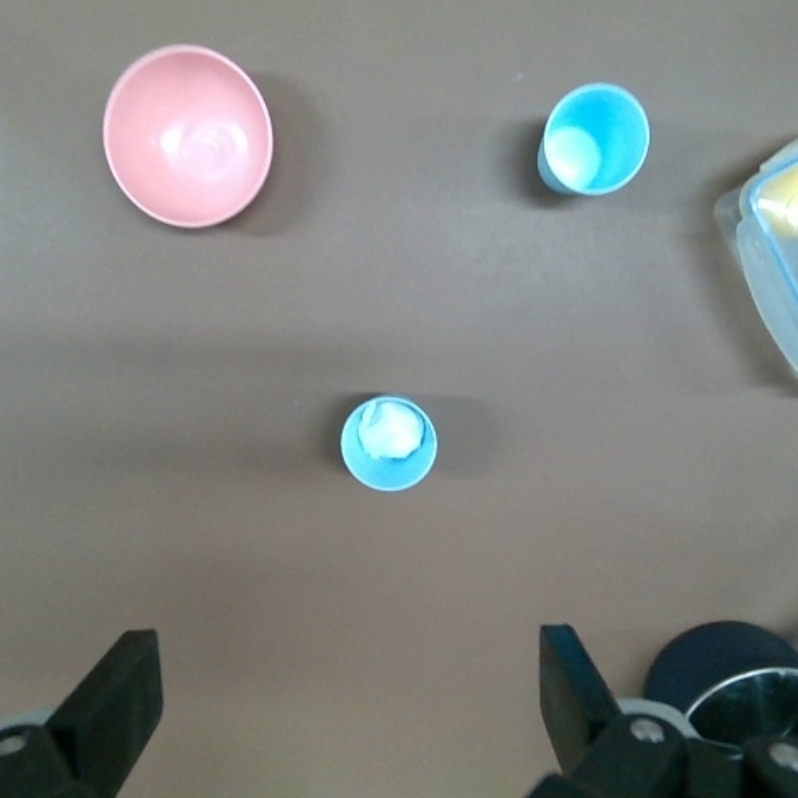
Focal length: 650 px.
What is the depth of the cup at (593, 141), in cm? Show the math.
True size ≈ 8.4 cm
Opposite edges: (593, 84), (593, 194)
Apparent size = 194 - 84 = 110 px
Depth = focal length × true size / apparent size = 650 × 8.4 / 110 = 49.6 cm
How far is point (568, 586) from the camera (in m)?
0.623
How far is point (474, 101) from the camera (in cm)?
54.5
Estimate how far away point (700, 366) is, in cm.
58.0
